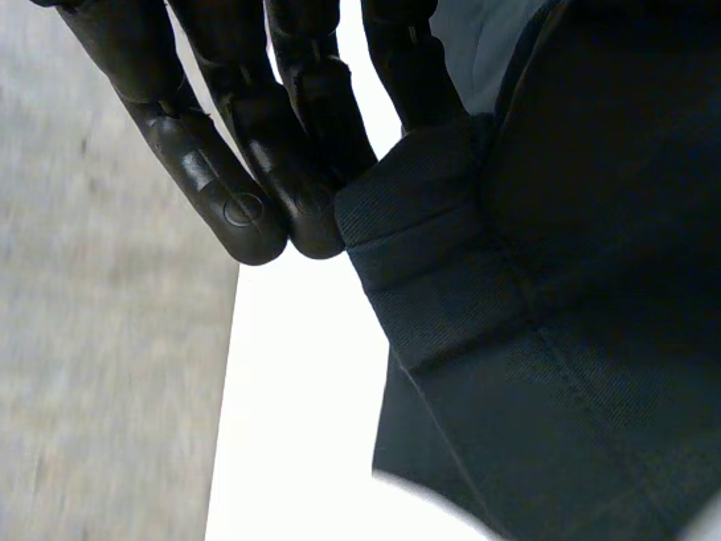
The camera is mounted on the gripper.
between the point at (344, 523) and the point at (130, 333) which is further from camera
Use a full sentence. Of the two, the point at (344, 523) and the point at (130, 333), the farther is the point at (130, 333).
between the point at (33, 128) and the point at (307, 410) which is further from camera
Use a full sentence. Of the two, the point at (33, 128) and the point at (307, 410), the farther is the point at (33, 128).
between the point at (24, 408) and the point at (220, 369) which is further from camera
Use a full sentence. Of the two, the point at (24, 408) and the point at (220, 369), the farther is the point at (220, 369).
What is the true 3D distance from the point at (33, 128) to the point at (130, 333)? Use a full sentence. The Euclidean distance from the point at (33, 128) to the point at (130, 333) measures 20.8cm.
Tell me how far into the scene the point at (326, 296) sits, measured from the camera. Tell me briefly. From the lens, the point at (326, 296) is about 41.9cm away.
